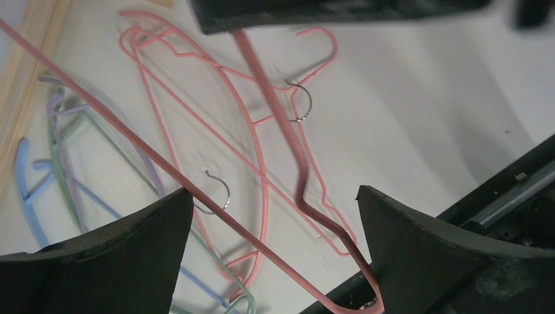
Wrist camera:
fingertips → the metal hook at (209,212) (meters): 0.25
